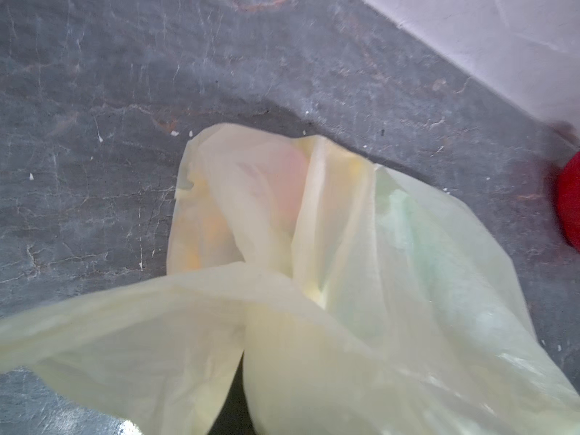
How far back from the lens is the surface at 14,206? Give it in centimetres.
15.9 centimetres
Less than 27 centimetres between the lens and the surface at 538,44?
nope
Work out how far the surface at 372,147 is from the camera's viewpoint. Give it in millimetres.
320 millimetres
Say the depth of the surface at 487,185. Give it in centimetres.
42.3 centimetres
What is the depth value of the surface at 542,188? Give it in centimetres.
50.2 centimetres
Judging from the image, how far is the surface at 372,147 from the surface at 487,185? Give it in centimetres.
23.8 centimetres
